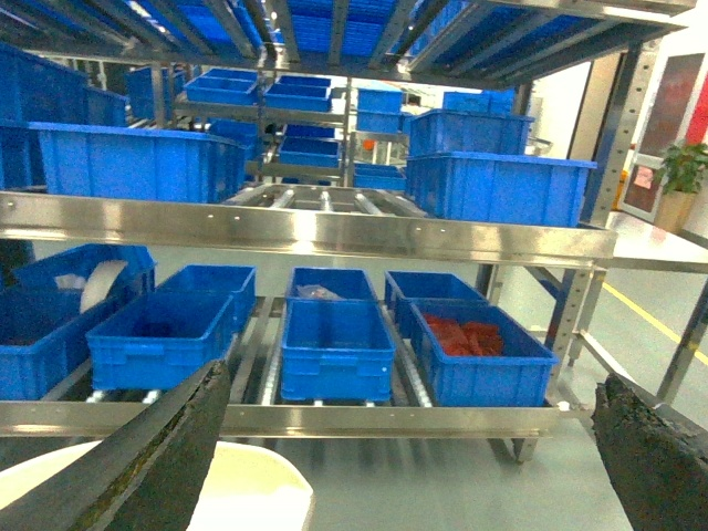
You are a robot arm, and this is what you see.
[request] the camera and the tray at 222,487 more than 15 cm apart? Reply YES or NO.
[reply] YES
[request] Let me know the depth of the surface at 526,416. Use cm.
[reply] 130.9 cm
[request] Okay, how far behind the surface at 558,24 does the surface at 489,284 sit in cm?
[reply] 85.2 cm
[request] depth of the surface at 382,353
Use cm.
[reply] 127.9 cm
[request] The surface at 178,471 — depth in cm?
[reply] 8.0 cm
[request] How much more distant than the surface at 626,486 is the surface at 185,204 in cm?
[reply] 90.2 cm
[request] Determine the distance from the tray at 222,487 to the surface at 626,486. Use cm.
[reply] 23.3 cm
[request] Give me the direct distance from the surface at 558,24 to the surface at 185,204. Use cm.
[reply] 109.4 cm
